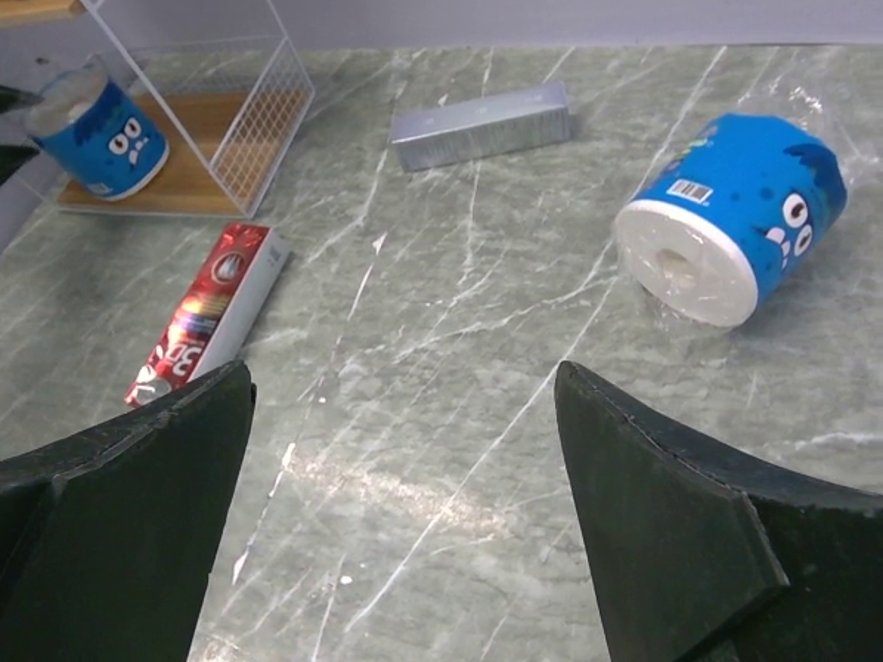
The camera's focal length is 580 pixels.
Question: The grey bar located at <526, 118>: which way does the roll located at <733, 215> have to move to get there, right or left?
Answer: Left.

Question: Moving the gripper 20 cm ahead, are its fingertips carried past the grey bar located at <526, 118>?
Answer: No.

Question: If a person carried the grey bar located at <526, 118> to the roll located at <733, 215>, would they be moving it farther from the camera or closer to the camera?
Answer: Closer.

